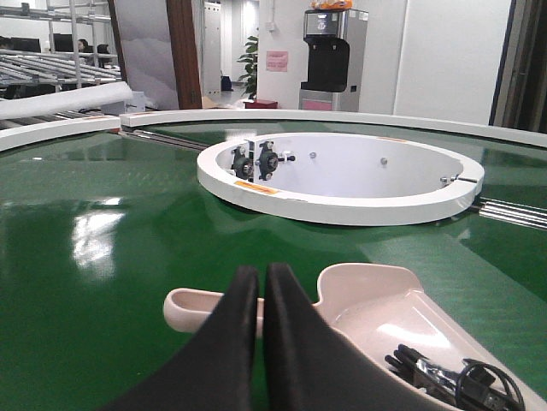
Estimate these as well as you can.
The estimated depth of pixel (176,118) from the camera is 1.535 meters.
Comparing pixel (50,195) and pixel (26,394), the more distant object is pixel (50,195).
The camera is separated from pixel (29,321) by 0.403 meters.
From where the picture was taken, pixel (73,124) is about 1.233 meters away.
The depth of pixel (432,341) is 0.394 meters.
The z-distance from the camera to pixel (477,138) is 1.480 meters.
